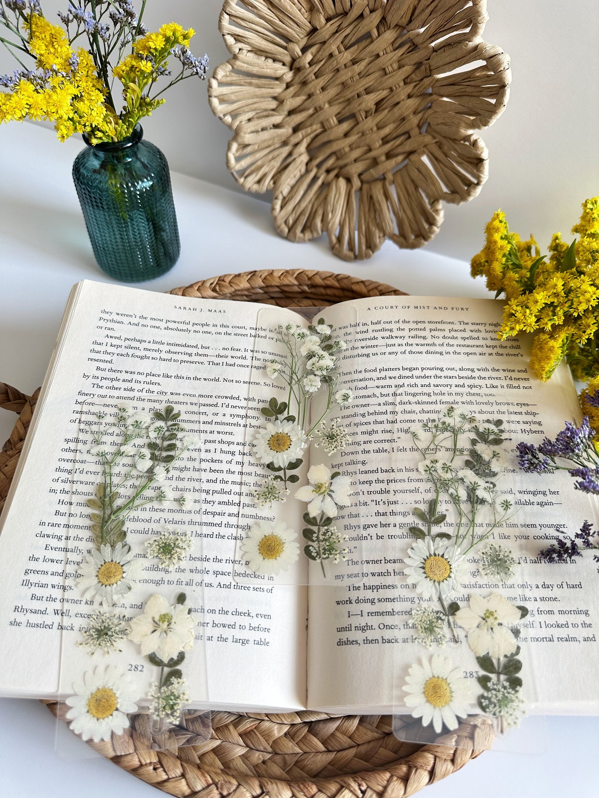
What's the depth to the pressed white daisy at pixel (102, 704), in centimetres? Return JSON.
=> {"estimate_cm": 35.8}
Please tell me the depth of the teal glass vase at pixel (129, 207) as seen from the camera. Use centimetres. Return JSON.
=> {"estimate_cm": 49.3}
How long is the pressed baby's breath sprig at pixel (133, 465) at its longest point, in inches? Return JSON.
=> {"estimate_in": 3.1}
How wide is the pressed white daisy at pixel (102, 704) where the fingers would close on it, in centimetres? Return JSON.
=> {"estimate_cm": 3.3}
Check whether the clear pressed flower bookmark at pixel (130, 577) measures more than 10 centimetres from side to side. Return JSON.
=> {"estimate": false}
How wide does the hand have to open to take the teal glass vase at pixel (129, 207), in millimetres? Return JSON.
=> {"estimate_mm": 55}
